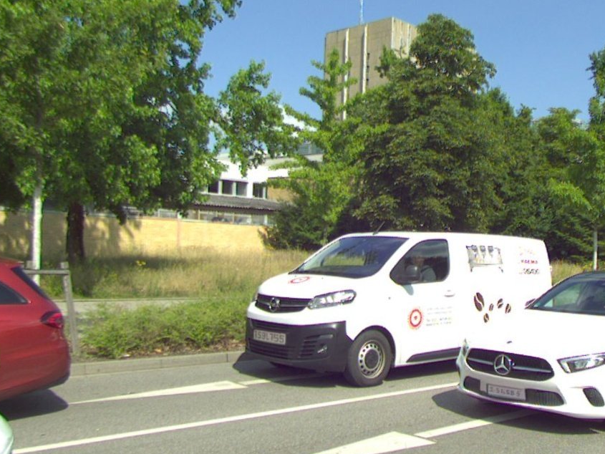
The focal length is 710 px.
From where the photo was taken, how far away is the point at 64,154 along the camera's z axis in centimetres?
1440

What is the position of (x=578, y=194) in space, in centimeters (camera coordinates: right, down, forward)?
(696, -78, 1746)

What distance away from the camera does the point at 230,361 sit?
10.0 meters

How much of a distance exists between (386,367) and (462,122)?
22213mm

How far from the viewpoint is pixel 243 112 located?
22.5 meters

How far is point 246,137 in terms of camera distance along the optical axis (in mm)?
22446

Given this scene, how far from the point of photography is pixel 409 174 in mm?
29537

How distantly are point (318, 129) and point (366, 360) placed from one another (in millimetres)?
16990

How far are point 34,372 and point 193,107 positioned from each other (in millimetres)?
16772

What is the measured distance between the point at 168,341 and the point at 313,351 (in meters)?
3.21

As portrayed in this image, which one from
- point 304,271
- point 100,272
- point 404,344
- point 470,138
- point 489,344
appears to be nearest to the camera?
point 489,344

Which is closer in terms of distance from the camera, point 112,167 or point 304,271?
point 304,271

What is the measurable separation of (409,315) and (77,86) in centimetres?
530

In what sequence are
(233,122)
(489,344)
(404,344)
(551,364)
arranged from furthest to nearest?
(233,122) → (404,344) → (489,344) → (551,364)

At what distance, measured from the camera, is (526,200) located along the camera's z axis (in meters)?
40.7

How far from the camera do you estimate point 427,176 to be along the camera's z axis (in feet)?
95.3

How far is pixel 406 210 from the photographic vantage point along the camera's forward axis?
3345 cm

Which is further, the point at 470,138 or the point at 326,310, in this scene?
the point at 470,138

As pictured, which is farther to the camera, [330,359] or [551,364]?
[330,359]

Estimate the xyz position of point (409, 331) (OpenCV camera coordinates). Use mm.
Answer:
(1323, 1250, 8655)

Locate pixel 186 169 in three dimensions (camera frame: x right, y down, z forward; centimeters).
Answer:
(-317, -151, 2011)

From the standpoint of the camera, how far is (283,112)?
21.9 metres

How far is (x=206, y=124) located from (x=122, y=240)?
10.5 metres
